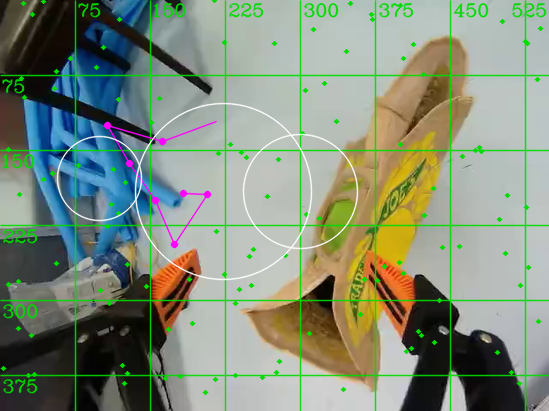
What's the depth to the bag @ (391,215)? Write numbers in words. thirty-seven centimetres
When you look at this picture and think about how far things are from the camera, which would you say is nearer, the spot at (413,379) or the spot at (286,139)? the spot at (413,379)
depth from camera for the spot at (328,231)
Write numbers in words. fifty-two centimetres
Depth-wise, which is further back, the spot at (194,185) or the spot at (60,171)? the spot at (60,171)
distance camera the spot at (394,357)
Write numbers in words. fifty-two centimetres
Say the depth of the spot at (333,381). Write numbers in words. fifty-nine centimetres
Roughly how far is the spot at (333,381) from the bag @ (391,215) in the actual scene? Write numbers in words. fifty-four centimetres
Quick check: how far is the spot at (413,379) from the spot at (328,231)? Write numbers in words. forty-four centimetres
